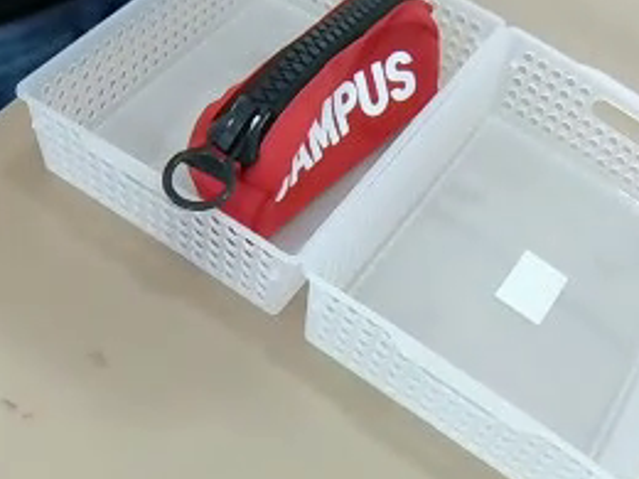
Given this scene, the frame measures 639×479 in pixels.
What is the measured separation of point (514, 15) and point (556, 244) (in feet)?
0.84

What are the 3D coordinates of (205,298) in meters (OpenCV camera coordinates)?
(-0.070, 0.036, 0.539)

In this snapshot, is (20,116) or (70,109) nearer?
(70,109)

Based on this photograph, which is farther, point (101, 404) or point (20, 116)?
point (20, 116)

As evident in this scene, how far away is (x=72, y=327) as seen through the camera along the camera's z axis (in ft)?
1.68

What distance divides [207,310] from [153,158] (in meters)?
0.12

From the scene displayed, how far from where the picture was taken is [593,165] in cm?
65.8

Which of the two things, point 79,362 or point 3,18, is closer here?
point 79,362

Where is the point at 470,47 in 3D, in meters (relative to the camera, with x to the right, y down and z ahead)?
(0.117, -0.146, 0.663)

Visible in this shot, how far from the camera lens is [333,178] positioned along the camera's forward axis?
23.61 inches

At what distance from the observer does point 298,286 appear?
0.51 metres

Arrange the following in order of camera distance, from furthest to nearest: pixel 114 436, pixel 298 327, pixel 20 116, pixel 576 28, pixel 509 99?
pixel 576 28 → pixel 509 99 → pixel 20 116 → pixel 298 327 → pixel 114 436

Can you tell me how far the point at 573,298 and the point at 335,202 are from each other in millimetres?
174

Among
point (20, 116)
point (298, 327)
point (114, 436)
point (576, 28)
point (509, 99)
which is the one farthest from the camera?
point (576, 28)

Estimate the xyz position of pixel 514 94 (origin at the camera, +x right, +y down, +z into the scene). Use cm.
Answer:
(15.0, -11.2, 66.5)

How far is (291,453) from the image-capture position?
488mm

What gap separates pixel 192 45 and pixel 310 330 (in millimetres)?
261

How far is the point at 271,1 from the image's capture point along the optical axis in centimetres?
72.2

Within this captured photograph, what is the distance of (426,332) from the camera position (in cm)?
54.8

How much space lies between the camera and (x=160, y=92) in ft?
2.08

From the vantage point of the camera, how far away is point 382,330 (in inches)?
18.38

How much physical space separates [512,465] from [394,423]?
0.07m

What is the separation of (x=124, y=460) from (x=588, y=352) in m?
0.30
